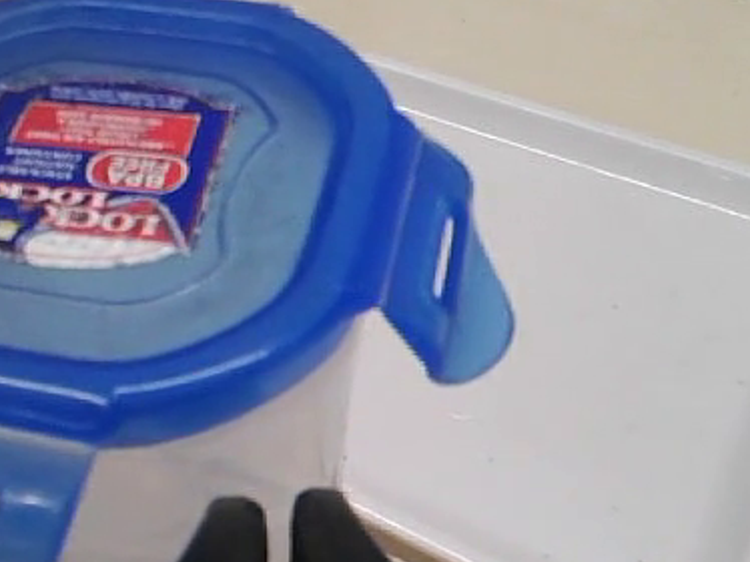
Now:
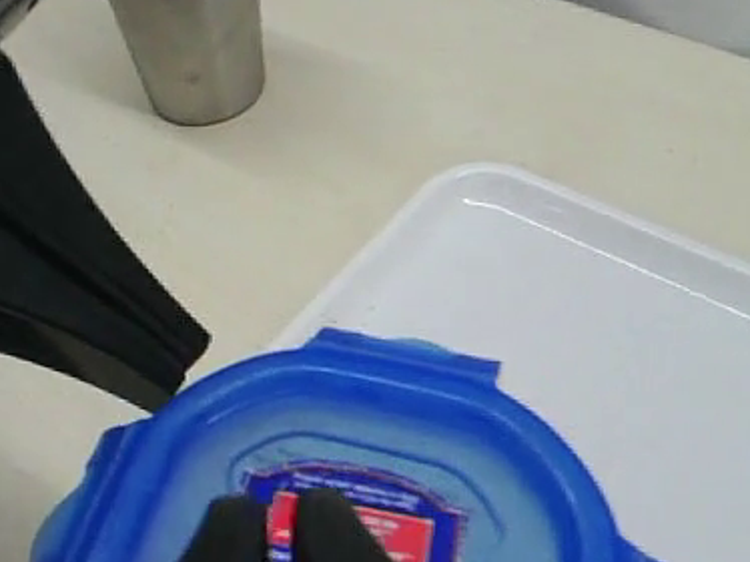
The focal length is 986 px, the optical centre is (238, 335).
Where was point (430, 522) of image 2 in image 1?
[197, 118]
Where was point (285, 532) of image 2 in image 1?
[38, 134]
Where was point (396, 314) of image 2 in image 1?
hidden
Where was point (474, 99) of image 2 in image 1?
out of view
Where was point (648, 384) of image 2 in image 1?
hidden
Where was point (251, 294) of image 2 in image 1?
hidden
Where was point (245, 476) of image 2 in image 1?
out of view
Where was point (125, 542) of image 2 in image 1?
out of view
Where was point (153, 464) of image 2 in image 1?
out of view
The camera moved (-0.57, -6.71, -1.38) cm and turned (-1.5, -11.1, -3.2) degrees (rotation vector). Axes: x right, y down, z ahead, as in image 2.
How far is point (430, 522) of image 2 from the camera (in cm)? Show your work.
Match in image 1: (197, 118)
Lens distortion: small
With the camera's turn undone = (197, 118) rotated by (1.5, 11.1, 3.2) degrees = (403, 91)
Parallax in y = 91 - 522 = -431 px
Pixels from centre = 91 - 335 = -244 px
Depth = (focal length * move down - pixels from centre * move ahead) / parallax = (986 * (-6.71) - (-244) * (-1.38)) / (-431) = (-6616.06 - 336.72) / (-431) = -6952.78 / (-431) = 16.1 cm
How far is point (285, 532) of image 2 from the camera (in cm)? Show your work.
Match in image 1: (38, 134)
Lens distortion: small
With the camera's turn undone = (38, 134) rotated by (1.5, 11.1, 3.2) degrees = (243, 106)
Parallax in y = 106 - 532 = -426 px
Pixels from centre = 106 - 335 = -229 px
Depth = (focal length * move down - pixels from centre * move ahead) / parallax = (986 * (-6.71) - (-229) * (-1.38)) / (-426) = (-6616.06 - 316.02) / (-426) = -6932.08 / (-426) = 16.3 cm
